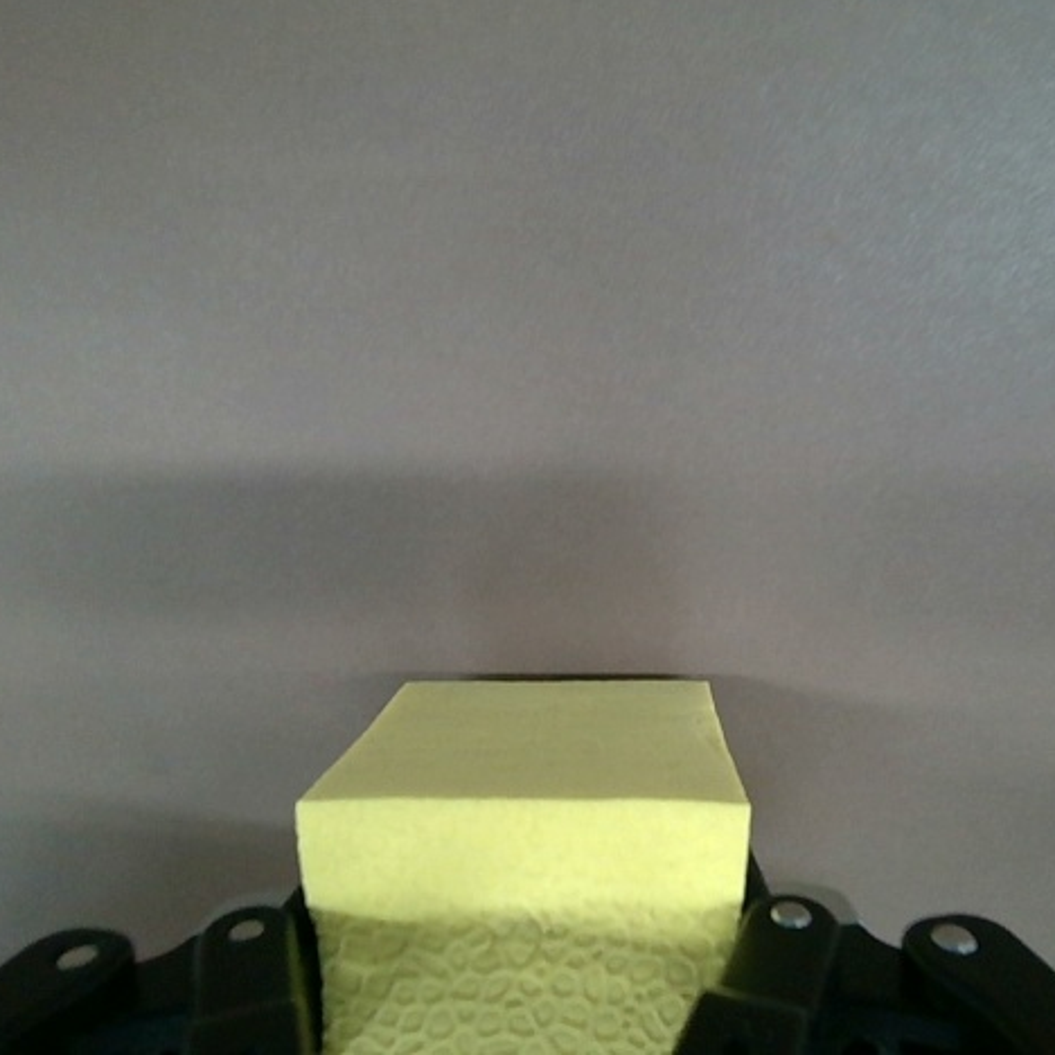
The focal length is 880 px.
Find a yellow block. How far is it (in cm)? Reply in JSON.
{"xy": [524, 850], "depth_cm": 11.2}
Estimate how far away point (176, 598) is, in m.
0.188
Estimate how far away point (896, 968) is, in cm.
10.9
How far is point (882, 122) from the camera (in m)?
0.163
